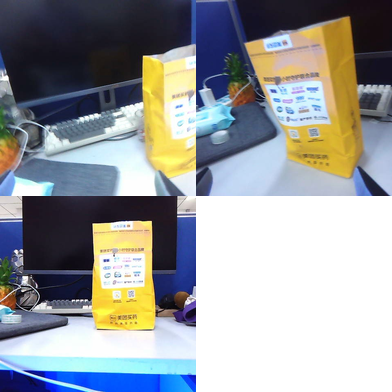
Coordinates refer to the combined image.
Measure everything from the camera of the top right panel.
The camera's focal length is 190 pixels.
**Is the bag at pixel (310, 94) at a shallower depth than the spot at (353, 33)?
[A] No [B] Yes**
[B] Yes

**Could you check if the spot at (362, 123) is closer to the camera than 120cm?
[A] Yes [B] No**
[A] Yes

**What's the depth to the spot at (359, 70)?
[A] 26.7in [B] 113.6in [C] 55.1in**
[A] 26.7in

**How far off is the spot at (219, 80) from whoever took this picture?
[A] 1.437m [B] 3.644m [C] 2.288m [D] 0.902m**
[D] 0.902m

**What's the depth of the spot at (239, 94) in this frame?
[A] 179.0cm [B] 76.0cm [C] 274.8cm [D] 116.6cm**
[B] 76.0cm

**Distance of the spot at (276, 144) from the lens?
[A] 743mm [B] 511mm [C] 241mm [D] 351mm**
[B] 511mm

